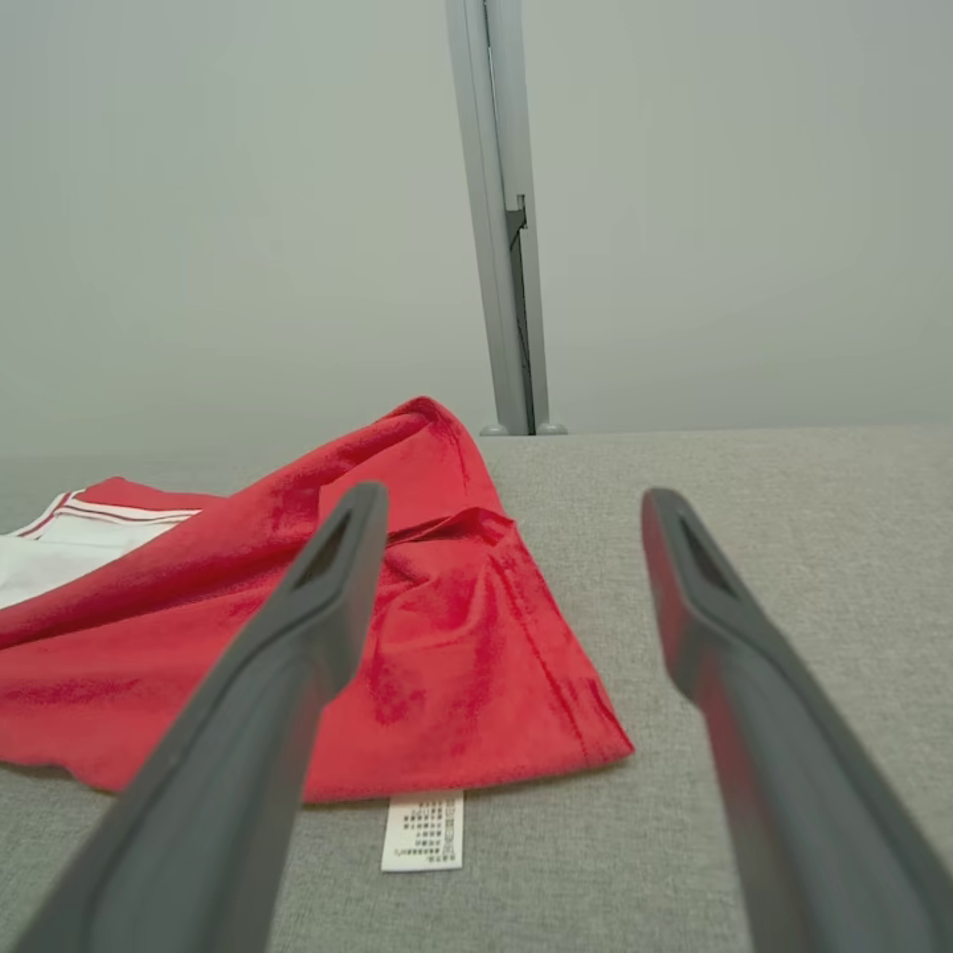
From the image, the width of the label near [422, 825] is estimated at 2.4 cm.
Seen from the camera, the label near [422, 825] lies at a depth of 20.6 cm.
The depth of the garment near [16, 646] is 27.7 cm.
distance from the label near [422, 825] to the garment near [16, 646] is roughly 20.6 cm
